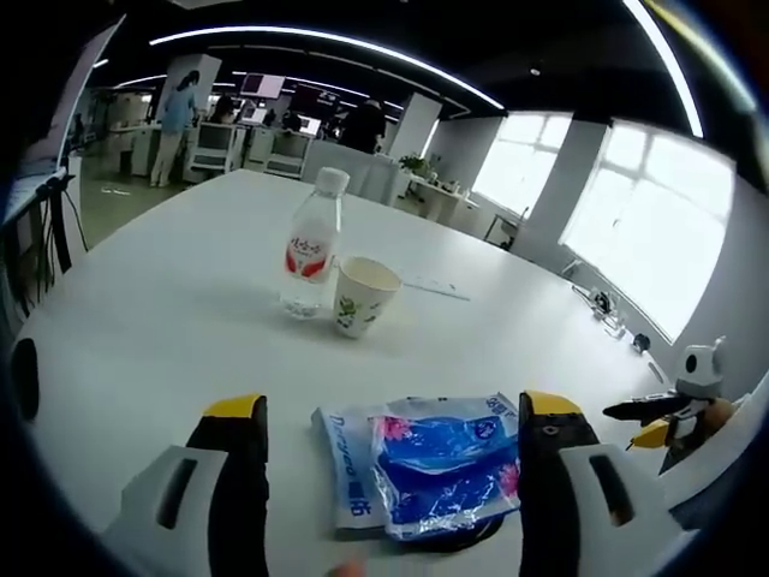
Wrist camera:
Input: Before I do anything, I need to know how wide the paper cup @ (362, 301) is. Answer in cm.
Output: 6
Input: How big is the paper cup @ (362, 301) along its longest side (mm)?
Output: 92
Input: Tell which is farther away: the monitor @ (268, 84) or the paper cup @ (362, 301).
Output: monitor
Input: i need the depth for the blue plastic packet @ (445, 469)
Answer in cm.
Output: 14
